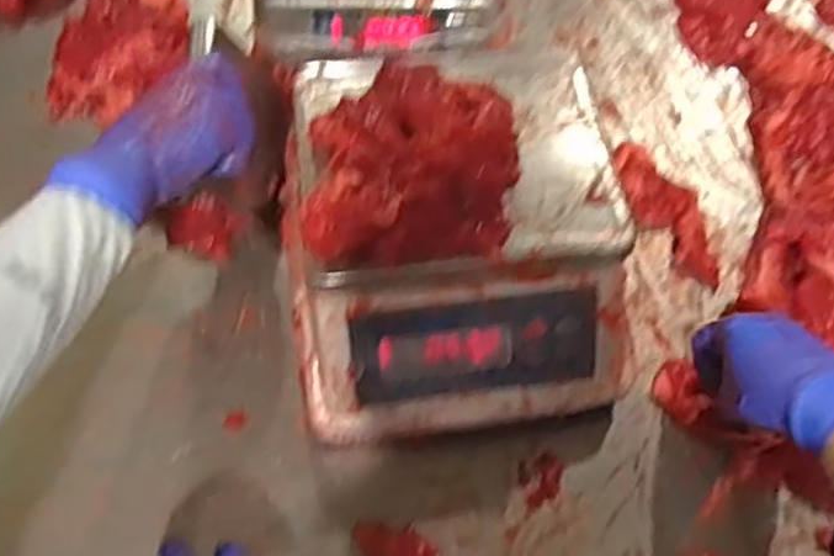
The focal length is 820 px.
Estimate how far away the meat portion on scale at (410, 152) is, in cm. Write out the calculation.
Edges: (312, 156), (519, 156)
True size ≈ 12.9 cm
Size in the image = 519 − 312 = 207 px
Depth = focal length × true size ÷ size in the image = 820 × 12.9 ÷ 207 = 51.1 cm
